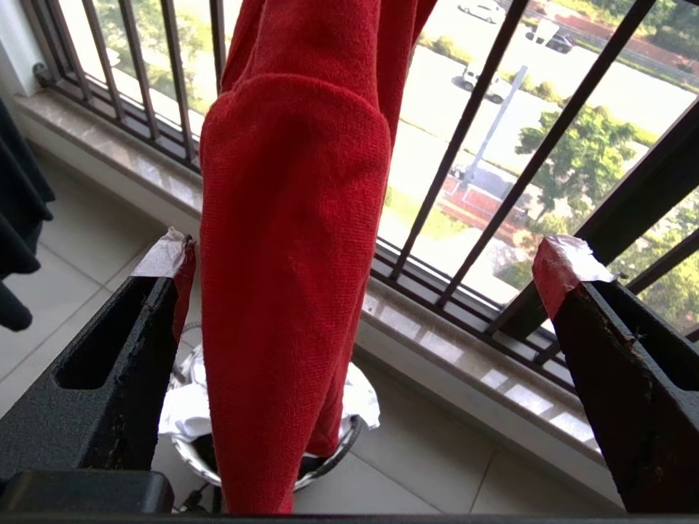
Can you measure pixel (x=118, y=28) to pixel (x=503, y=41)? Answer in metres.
0.995 metres

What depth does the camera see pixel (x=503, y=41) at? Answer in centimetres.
72.0 centimetres

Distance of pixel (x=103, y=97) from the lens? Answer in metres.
1.377 metres

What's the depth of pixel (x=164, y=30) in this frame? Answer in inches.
43.6 inches

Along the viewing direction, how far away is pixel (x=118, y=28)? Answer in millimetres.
1189 millimetres

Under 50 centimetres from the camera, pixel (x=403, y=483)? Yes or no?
no

